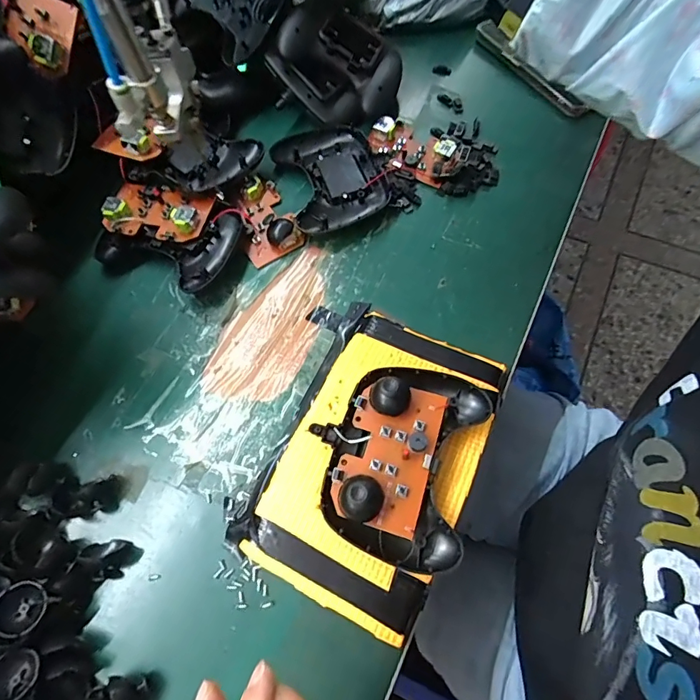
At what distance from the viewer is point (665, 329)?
1205 millimetres

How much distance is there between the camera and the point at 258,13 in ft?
1.469

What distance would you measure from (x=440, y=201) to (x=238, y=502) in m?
0.311

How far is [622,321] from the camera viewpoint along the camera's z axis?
121.5 cm

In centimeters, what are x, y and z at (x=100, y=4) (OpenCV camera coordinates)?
(-9.8, -13.6, 17.8)

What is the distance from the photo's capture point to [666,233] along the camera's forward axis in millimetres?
1320

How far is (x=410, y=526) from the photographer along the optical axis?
270mm

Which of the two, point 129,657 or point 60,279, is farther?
point 60,279

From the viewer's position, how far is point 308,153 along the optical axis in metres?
0.444

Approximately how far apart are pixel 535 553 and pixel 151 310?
1.250 ft

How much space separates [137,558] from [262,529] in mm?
96

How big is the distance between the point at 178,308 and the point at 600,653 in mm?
363

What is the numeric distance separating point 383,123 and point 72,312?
1.093 ft

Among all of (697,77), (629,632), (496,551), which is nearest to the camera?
(629,632)

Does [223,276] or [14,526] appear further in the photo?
[223,276]

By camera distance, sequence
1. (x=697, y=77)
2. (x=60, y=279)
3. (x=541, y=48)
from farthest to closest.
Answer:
(x=60, y=279) > (x=541, y=48) > (x=697, y=77)

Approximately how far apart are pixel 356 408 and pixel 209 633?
0.165 m

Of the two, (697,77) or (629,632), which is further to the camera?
(697,77)

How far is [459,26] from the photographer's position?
1.658ft

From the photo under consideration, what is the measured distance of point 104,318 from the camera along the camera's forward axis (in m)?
0.383

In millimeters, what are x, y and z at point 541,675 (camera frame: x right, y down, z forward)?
(139, 236, 330)

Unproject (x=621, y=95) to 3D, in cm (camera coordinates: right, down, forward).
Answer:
(18.3, -17.2, 30.6)

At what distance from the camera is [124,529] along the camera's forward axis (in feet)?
1.015
